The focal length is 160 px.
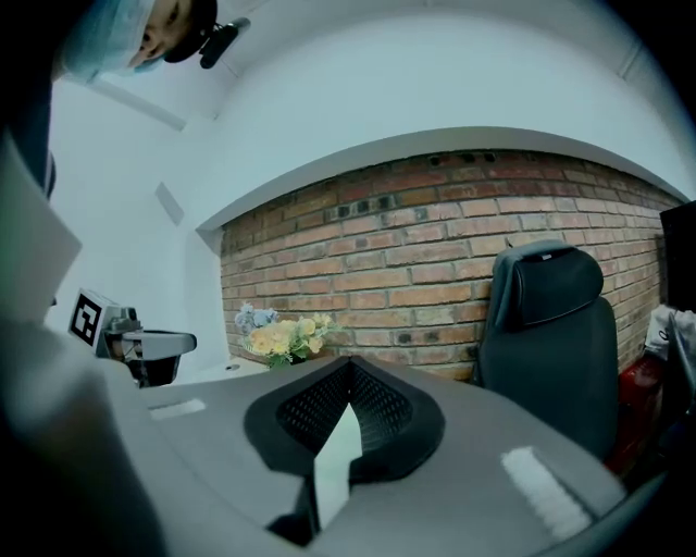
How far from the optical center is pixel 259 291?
634mm

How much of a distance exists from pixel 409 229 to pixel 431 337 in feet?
1.031

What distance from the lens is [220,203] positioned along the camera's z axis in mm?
533

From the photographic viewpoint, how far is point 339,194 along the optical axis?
52.6 centimetres

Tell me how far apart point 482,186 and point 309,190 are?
58.1cm

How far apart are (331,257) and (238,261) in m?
0.496

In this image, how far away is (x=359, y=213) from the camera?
501mm

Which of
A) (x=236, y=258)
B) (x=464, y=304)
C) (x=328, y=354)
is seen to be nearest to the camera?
(x=464, y=304)

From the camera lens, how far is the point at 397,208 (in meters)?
0.463

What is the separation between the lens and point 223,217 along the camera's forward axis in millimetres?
602

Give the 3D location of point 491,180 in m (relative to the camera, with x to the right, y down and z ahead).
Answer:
(0.424, -0.286, 0.366)

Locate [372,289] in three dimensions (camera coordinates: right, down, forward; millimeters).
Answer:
(64, 45, 482)

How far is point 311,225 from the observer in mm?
559

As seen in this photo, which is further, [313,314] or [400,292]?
[313,314]

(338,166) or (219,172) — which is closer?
(338,166)

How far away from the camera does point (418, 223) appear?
44.3 cm

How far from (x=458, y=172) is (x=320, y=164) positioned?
0.415m
